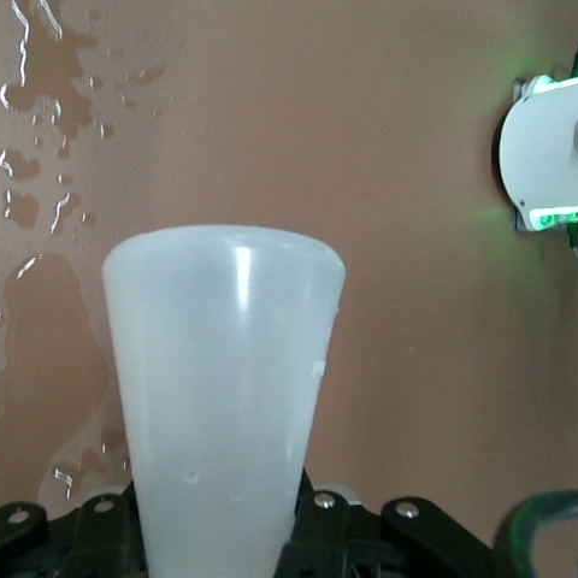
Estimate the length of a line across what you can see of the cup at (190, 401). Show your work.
True span ~ 4.9 cm
Endpoints: (122, 401), (314, 401)
Span in the image = 314 - 122 = 192 px
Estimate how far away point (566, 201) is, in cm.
52.5
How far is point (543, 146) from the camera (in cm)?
51.4
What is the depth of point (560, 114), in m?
0.510
